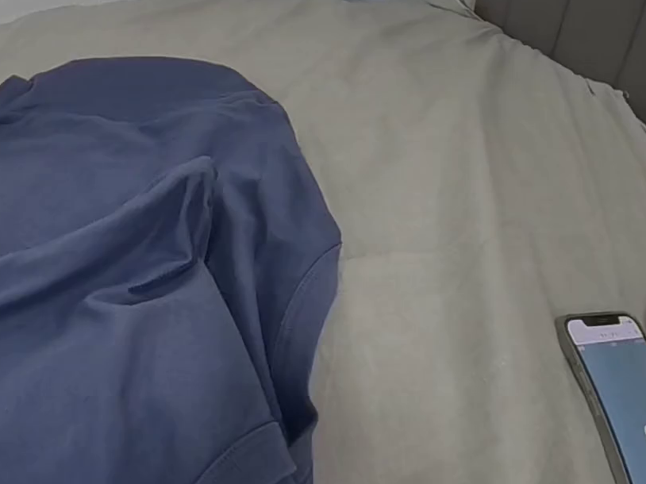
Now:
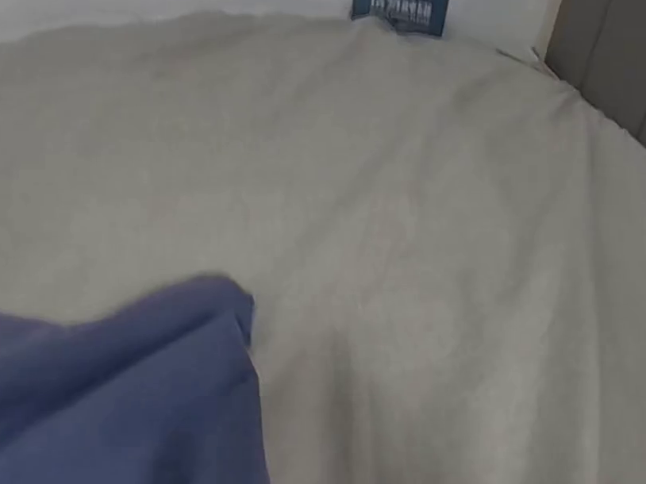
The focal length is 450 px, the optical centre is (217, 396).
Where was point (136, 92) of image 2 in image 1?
[132, 40]
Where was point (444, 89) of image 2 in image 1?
[374, 28]
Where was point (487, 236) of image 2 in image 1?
[400, 99]
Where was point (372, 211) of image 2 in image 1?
[316, 89]
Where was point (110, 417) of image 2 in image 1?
[153, 174]
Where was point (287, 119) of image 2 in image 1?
[251, 48]
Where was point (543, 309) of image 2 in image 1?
[442, 131]
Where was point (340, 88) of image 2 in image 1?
[290, 30]
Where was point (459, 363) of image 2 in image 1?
[381, 153]
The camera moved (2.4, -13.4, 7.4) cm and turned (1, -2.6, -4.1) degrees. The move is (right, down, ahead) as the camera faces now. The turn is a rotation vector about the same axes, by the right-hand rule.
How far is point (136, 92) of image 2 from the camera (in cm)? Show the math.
In image 1: (132, 40)
Lens distortion: too large to triangulate
Depth by eye ≈ 35.0 cm
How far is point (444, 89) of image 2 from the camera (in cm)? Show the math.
In image 1: (374, 28)
Lens distortion: too large to triangulate
Depth by eye ≈ 33.8 cm
